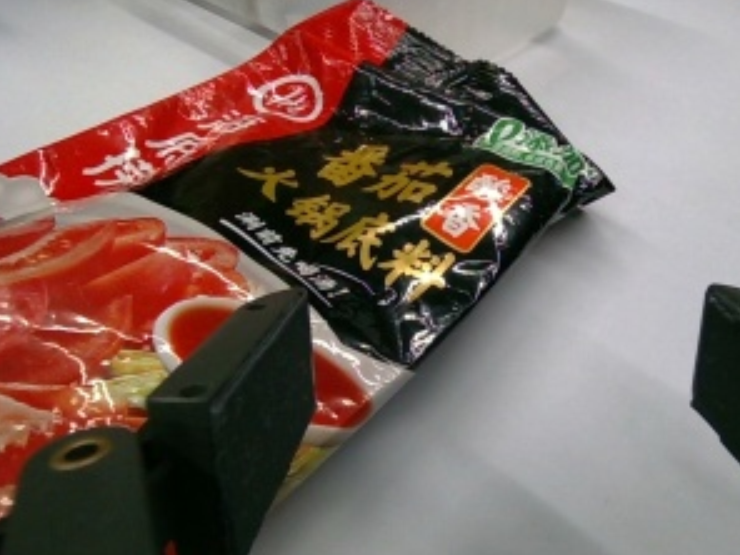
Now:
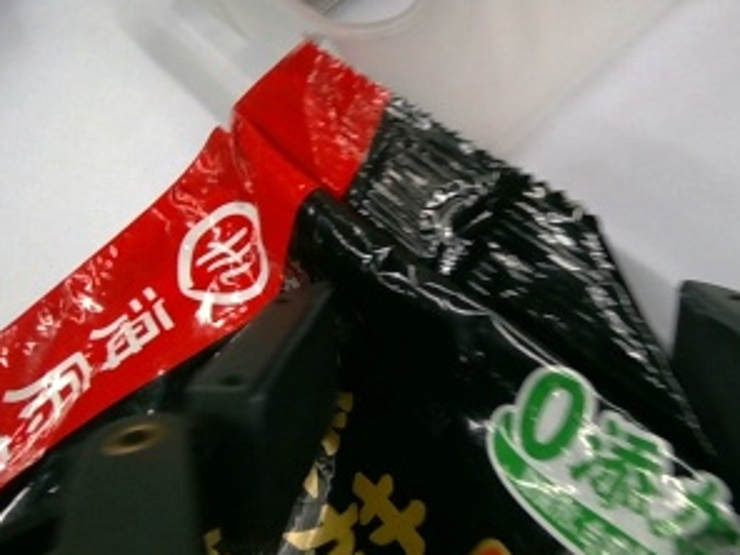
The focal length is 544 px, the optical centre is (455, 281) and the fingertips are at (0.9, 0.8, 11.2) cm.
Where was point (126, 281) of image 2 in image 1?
[220, 104]
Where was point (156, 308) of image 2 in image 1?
[241, 119]
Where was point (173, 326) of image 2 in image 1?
[255, 126]
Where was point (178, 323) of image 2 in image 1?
[259, 126]
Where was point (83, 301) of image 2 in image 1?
[191, 107]
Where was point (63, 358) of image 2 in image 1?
[181, 133]
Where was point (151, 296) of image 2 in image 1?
[236, 114]
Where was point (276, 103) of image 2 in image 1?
[330, 25]
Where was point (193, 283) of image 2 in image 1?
[266, 111]
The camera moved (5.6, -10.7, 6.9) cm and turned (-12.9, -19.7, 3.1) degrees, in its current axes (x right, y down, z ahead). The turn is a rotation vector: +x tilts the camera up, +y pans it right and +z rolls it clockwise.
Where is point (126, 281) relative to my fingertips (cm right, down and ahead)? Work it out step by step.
In image 1: (220, 104)
Lens distortion: small
Without the rotation = (220, 104) rotated by (12.9, 19.7, -3.1) degrees = (396, -13)
Disparity in y = -13 − 281 = -294 px
Pixels from centre = -13 − 281 = -294 px
Depth = (focal length × move down − pixels from centre × move ahead) / disparity = (544 × (-10.7) − (-294) × 6.9) / (-294) = (-5820.8 − (-2028.6)) / (-294) = -3792.2 / (-294) = 12.9 cm
Right of the camera = (x − centre x) × depth / focal length = (126 − 455) × 12.9 / 544 = -7.8 cm
Down from the camera = (y − centre y) × depth / focal length = (281 − 281) × 12.9 / 544 = 0.0 cm
From the fingertips = (right, down, depth) − fingertips = (-7.8, 0.0, 12.9) − (0.9, 0.8, 11.2) = (-8.7, -0.8, 1.7) cm
Between the fingers? no
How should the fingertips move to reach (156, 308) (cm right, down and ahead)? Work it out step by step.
In image 1: (241, 119)
Lens distortion: small
Without the rotation = (241, 119) rotated by (12.9, 19.7, -3.1) degrees = (417, -1)
Disparity in y = -1 − 308 = -309 px
Pixels from centre = -1 − 281 = -282 px
Depth = (focal length × move down − pixels from centre × move ahead) / disparity = (544 × (-10.7) − (-282) × 6.9) / (-309) = (-5820.8 − (-1945.8)) / (-309) = -3875 / (-309) = 12.5 cm
Right of the camera = (x − centre x) × depth / focal length = (156 − 455) × 12.5 / 544 = -6.9 cm
Down from the camera = (y − centre y) × depth / focal length = (308 − 281) × 12.5 / 544 = 0.6 cm
From the fingertips = (right, down, depth) − fingertips = (-6.9, 0.6, 12.5) − (0.9, 0.8, 11.2) = (-7.8, -0.2, 1.3) cm
Between the fingers? no
